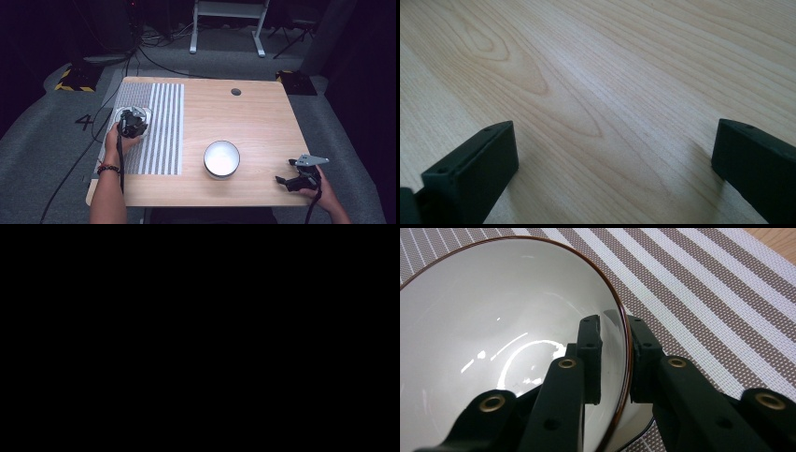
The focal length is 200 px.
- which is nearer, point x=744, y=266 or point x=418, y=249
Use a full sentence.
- Of point x=744, y=266 and point x=418, y=249, the shallower in depth is point x=744, y=266.
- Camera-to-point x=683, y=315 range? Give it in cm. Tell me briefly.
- Point x=683, y=315 sits 14.6 cm from the camera.
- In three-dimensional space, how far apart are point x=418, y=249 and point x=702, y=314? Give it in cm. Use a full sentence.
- The segment joining point x=418, y=249 and point x=702, y=314 has a length of 27.8 cm.
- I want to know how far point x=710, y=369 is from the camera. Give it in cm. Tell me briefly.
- The image puts point x=710, y=369 at a depth of 13.1 cm.
